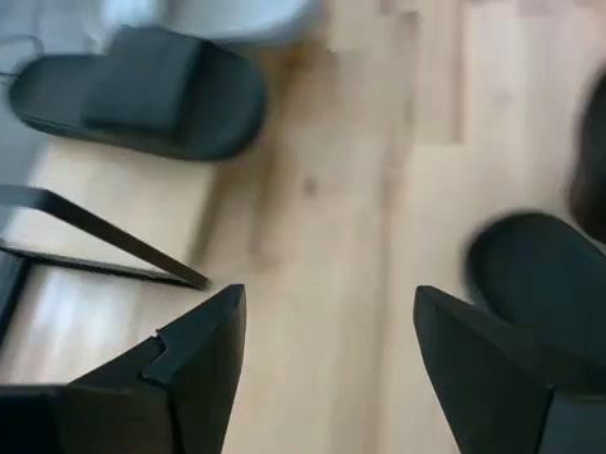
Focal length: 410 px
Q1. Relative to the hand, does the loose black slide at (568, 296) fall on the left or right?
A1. right

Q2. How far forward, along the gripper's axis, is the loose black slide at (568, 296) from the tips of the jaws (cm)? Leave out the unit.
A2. 14.5

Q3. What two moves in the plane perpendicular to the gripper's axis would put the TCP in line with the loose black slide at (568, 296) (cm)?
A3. 17.4 to the right, 8.0 down

